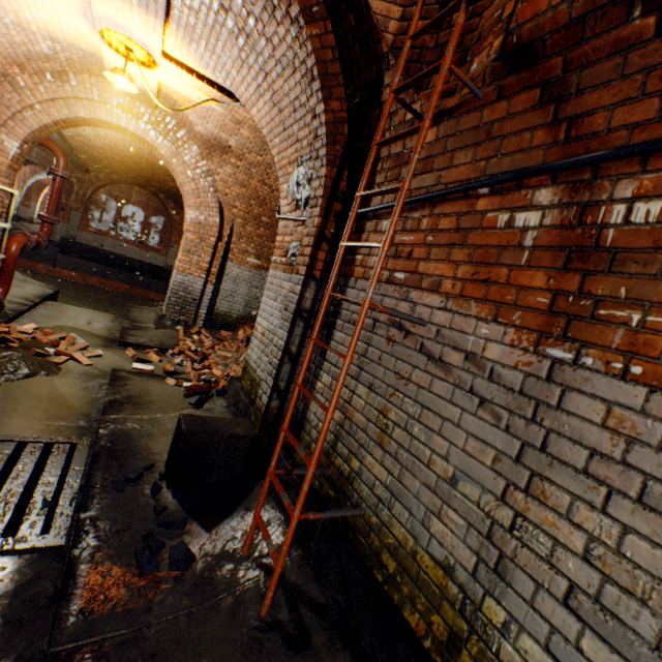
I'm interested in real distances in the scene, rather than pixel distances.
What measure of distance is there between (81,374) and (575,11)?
20.0ft

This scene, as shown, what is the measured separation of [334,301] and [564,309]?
181 centimetres

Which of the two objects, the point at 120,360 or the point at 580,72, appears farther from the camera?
the point at 120,360

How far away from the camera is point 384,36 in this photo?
2.27 metres

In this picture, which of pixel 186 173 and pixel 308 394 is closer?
pixel 308 394

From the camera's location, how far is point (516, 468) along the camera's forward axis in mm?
1408

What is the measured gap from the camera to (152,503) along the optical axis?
265 centimetres

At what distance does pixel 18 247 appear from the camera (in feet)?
18.4

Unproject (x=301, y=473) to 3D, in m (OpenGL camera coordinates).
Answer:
(-0.21, -1.00, -2.32)

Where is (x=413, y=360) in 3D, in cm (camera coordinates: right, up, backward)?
(50, -18, -201)

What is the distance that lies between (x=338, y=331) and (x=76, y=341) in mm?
5669

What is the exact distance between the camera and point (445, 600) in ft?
5.06

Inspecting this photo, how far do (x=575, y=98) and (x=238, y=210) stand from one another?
7774 mm

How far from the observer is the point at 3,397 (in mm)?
3668

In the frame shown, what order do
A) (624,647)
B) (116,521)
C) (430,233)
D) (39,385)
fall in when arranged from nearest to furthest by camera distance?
(624,647) < (430,233) < (116,521) < (39,385)

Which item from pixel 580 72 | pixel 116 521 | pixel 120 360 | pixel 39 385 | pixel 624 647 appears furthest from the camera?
pixel 120 360

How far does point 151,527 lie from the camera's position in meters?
2.42

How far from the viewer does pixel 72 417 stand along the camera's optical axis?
12.2 feet

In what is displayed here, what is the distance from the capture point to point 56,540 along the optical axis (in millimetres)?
2217

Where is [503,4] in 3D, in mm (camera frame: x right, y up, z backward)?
(914, 1731, -1756)

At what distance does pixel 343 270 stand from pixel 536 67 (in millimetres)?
1729

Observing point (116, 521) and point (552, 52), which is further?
point (116, 521)

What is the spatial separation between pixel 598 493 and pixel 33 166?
110 feet
